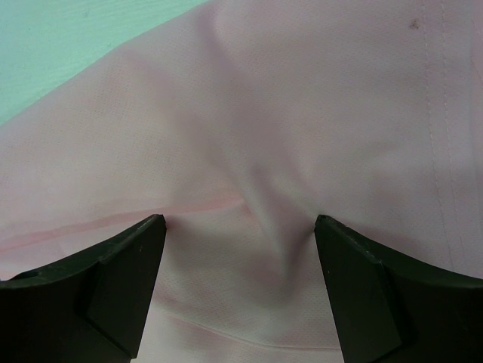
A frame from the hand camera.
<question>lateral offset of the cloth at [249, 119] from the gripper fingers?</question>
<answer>5mm right.</answer>
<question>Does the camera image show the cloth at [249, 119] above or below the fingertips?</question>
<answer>Above.</answer>
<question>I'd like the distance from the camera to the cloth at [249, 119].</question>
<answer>147mm.</answer>
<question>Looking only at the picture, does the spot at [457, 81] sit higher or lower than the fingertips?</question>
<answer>Higher.</answer>
